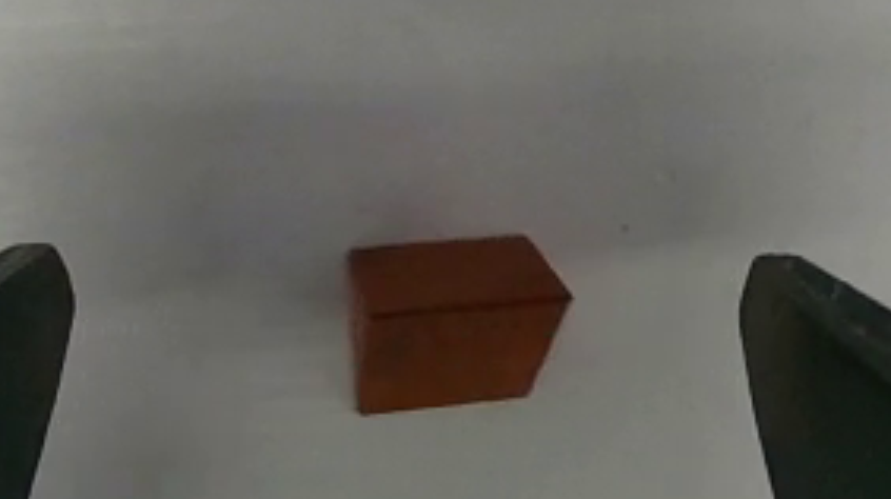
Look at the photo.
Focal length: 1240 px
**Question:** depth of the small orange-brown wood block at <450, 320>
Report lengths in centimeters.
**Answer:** 17.9 cm

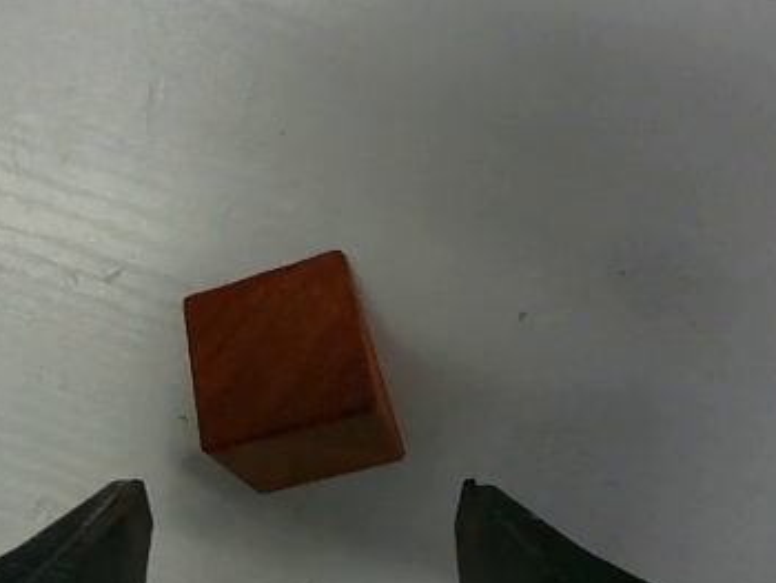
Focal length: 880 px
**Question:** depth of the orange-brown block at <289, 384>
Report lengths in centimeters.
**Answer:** 14.0 cm

